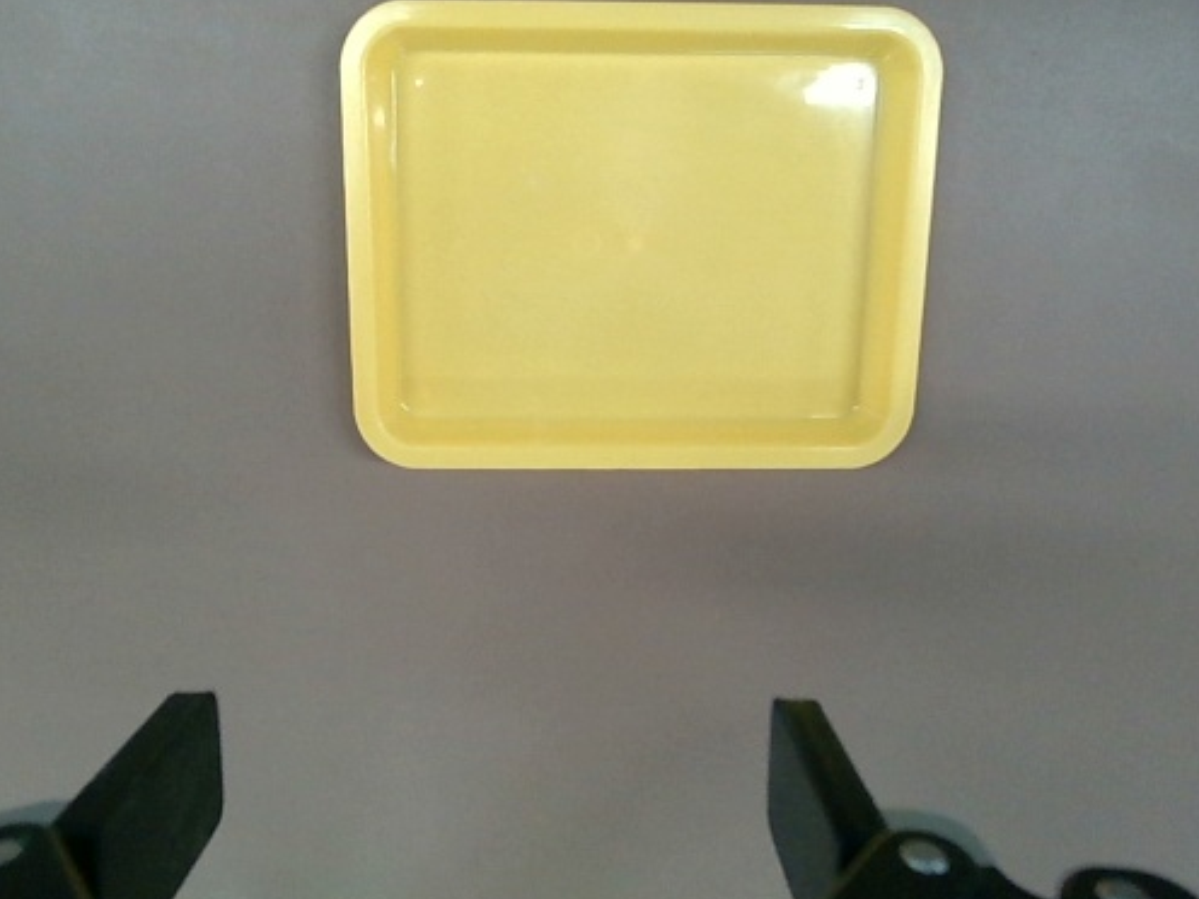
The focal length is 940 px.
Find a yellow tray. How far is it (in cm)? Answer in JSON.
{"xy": [639, 223], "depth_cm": 55.4}
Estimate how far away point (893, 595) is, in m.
0.605
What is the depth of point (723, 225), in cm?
55.6
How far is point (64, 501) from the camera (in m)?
0.582
